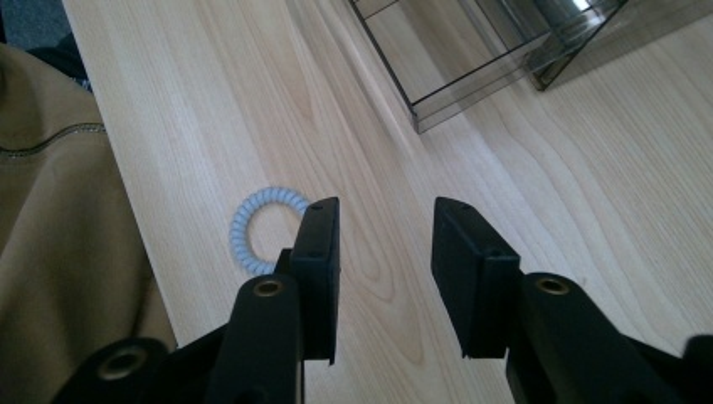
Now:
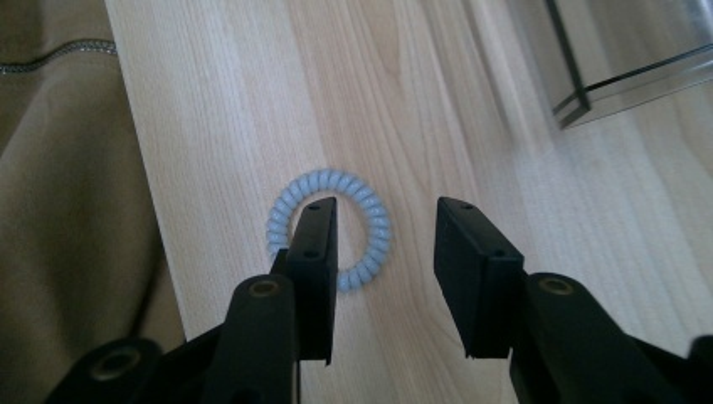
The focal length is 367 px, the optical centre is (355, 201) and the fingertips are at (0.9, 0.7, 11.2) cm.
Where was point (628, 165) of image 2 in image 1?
[477, 155]
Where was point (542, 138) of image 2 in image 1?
[416, 145]
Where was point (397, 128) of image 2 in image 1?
[316, 153]
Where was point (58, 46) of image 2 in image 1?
[56, 132]
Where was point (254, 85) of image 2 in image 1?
[210, 138]
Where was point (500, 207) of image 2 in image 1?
[396, 196]
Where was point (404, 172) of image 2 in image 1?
[325, 182]
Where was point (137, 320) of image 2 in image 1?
[134, 325]
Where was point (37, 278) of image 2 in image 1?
[49, 305]
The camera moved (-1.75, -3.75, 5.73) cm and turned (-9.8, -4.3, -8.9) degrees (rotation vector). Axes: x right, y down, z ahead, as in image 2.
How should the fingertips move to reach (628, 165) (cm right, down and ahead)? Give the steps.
Match in image 1: (477, 155)
Lens distortion: small
Without the rotation = (477, 155) rotated by (9.8, 4.3, 8.9) degrees = (524, 110)
Disparity in x = 524 - 628 = -104 px
Pixels from centre = 524 - 355 = 169 px
Depth = (focal length * move right - pixels from centre * move ahead) / disparity = (367 * (-1.75) - 169 * 5.73) / (-104) = (-642.25 - 968.37) / (-104) = -1610.62 / (-104) = 15.5 cm
Right of the camera = (x - centre x) * depth / focal length = (628 - 355) * 15.5 / 367 = 11.5 cm
Down from the camera = (y - centre y) * depth / focal length = (165 - 201) * 15.5 / 367 = -1.5 cm
Offset = (right, down, depth) - fingertips = (11.5, -1.5, 15.5) - (0.9, 0.7, 11.2) = (10.6, -2.2, 4.3) cm
Between the fingers? no
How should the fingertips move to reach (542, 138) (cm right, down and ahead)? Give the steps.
Match in image 1: (416, 145)
Lens distortion: small
Without the rotation = (416, 145) rotated by (9.8, 4.3, 8.9) degrees = (461, 90)
Disparity in x = 461 - 542 = -81 px
Pixels from centre = 461 - 355 = 106 px
Depth = (focal length * move right - pixels from centre * move ahead) / disparity = (367 * (-1.75) - 106 * 5.73) / (-81) = (-642.25 - 607.38) / (-81) = -1249.63 / (-81) = 15.4 cm
Right of the camera = (x - centre x) * depth / focal length = (542 - 355) * 15.4 / 367 = 7.8 cm
Down from the camera = (y - centre y) * depth / focal length = (138 - 201) * 15.4 / 367 = -2.6 cm
Offset = (right, down, depth) - fingertips = (7.8, -2.6, 15.4) - (0.9, 0.7, 11.2) = (6.9, -3.3, 4.2) cm
Between the fingers? no
